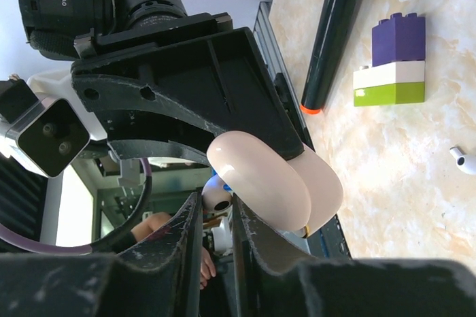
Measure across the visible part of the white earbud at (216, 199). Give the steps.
True span ≈ 1.5 cm
Edges: (207, 181), (222, 210)
Apparent span = √((222 − 207)² + (210 − 181)²) = 33 px
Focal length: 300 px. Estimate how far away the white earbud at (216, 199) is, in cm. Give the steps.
Depth = focal length × true span / apparent span = 300 × 1.5 / 33 = 13.6 cm
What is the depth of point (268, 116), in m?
0.14
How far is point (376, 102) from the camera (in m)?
0.30
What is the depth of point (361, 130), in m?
0.37
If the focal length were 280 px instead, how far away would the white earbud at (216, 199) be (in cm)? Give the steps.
Depth = focal length × true span / apparent span = 280 × 1.5 / 33 = 12.7 cm
